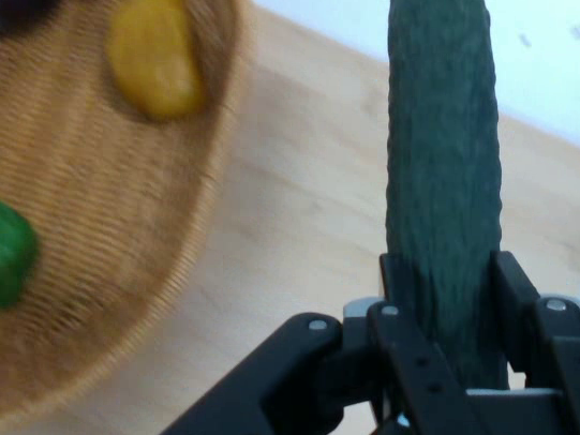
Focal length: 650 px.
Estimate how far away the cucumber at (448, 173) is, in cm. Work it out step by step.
Actual size: about 3.5 cm
Edge pixels: (388, 175), (500, 172)
Apparent size = sqrt((500 - 388)^2 + (175 - 172)^2) = 112 px
Distance = focal length * actual size / apparent size = 650 * 3.5 / 112 = 20.3 cm
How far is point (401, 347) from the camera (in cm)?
12.6
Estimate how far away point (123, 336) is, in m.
0.342
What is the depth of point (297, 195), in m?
0.451
